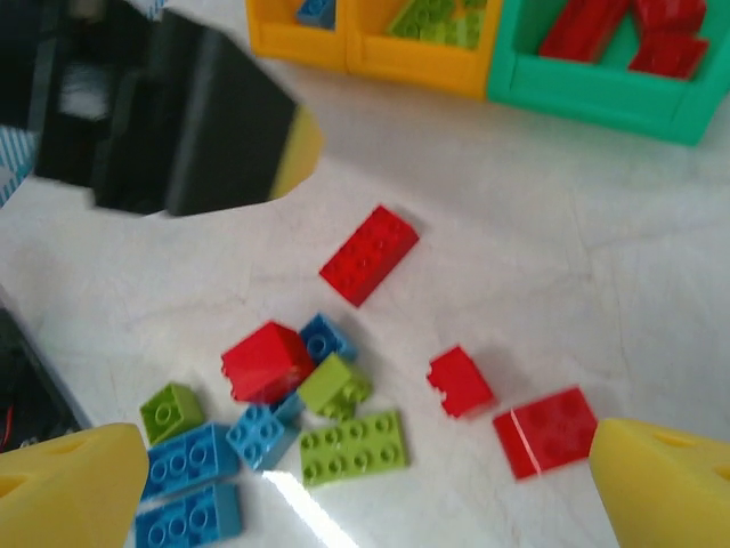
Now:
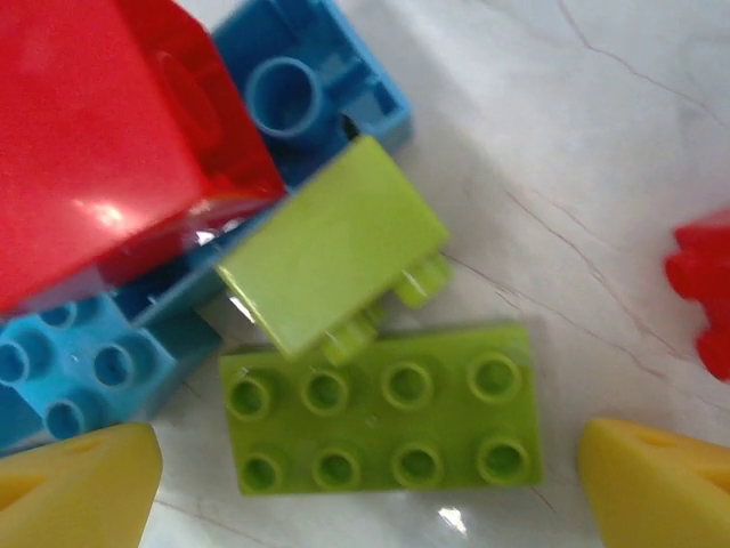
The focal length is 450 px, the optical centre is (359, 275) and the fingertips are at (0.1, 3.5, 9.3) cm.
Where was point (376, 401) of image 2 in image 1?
[346, 439]
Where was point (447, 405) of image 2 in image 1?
[368, 438]
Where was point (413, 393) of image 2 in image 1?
[356, 434]
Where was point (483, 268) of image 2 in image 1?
[385, 393]
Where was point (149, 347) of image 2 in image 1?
[276, 425]
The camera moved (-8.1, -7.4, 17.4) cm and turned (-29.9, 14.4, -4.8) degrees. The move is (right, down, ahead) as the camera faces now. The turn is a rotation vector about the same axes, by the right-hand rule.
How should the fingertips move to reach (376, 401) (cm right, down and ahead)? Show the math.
Match in image 1: (346, 439)
Lens distortion: small
Corrected for the turn = (346, 439) rotated by (29.9, -14.4, 4.8) degrees = (227, 191)
Parallax in y = 191 - 401 = -210 px
Pixels from centre = 191 - 275 = -84 px
Depth = (focal length · move down - pixels from centre · move ahead) / parallax = (450 · (-7.4) - (-84) · 17.4) / (-210) = (-3330 - (-1461.6)) / (-210) = -1868.4 / (-210) = 8.9 cm
Right of the camera = (x - centre x) · depth / focal length = (376 - 359) · 8.9 / 450 = 0.3 cm
Down from the camera = (y - centre y) · depth / focal length = (401 - 275) · 8.9 / 450 = 2.5 cm
From the fingertips = (right, down, depth) - fingertips = (0.3, 2.5, 8.9) - (0.1, 3.5, 9.3) = (0.2, -1.0, -0.4) cm
If I closed now, would that point be between the fingertips? maybe
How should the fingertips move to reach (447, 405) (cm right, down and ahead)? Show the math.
Match in image 1: (368, 438)
Lens distortion: small
Corrected for the turn = (368, 438) rotated by (29.9, -14.4, 4.8) degrees = (249, 191)
Parallax in y = 191 - 405 = -214 px
Pixels from centre = 191 - 275 = -84 px
Depth = (focal length · move down - pixels from centre · move ahead) / parallax = (450 · (-7.4) - (-84) · 17.4) / (-214) = (-3330 - (-1461.6)) / (-214) = -1868.4 / (-214) = 8.7 cm
Right of the camera = (x - centre x) · depth / focal length = (447 - 359) · 8.7 / 450 = 1.7 cm
Down from the camera = (y - centre y) · depth / focal length = (405 - 275) · 8.7 / 450 = 2.5 cm
From the fingertips = (right, down, depth) - fingertips = (1.7, 2.5, 8.7) - (0.1, 3.5, 9.3) = (1.6, -1.0, -0.6) cm
If I closed now, would that point be between the fingertips? maybe
